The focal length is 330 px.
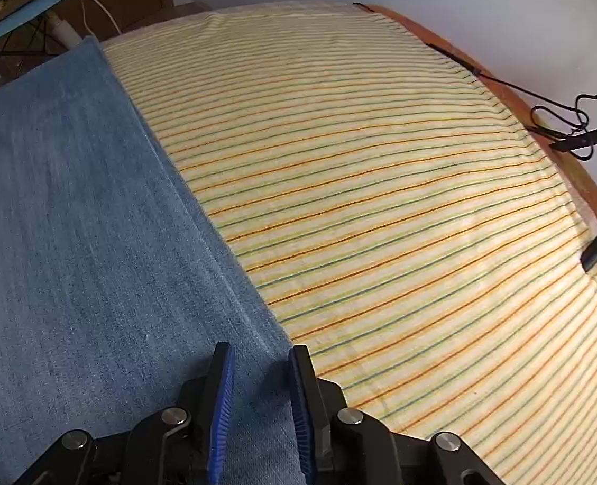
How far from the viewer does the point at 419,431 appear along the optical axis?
118 mm

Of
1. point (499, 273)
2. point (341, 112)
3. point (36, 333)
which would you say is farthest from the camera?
point (341, 112)

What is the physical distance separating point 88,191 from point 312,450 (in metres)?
0.166

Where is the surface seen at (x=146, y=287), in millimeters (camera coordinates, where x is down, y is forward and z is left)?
(18, 127, 64)

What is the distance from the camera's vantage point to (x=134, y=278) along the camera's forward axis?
0.128 meters

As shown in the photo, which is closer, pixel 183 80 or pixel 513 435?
pixel 513 435

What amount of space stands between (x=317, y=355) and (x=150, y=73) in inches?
10.33

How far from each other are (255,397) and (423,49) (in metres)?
0.383

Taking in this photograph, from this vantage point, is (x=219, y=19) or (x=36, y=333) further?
(x=219, y=19)

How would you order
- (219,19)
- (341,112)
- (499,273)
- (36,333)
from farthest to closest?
1. (219,19)
2. (341,112)
3. (499,273)
4. (36,333)

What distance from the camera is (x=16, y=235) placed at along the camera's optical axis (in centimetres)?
13.1

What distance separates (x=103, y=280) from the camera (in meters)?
0.125

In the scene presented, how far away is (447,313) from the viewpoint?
0.149 metres

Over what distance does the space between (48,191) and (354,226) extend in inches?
6.94

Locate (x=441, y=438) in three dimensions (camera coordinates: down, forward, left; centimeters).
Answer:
(4.4, 6.1, -3.5)

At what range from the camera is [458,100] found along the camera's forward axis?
25.7 centimetres

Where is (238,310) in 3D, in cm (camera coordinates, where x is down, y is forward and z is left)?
(2.8, 13.2, 2.5)

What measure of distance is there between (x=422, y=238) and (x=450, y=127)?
0.400 feet

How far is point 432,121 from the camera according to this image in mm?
229

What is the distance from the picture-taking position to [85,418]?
9.5 centimetres

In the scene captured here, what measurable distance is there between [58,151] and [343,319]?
0.202 metres

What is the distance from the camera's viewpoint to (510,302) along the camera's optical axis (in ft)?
0.512
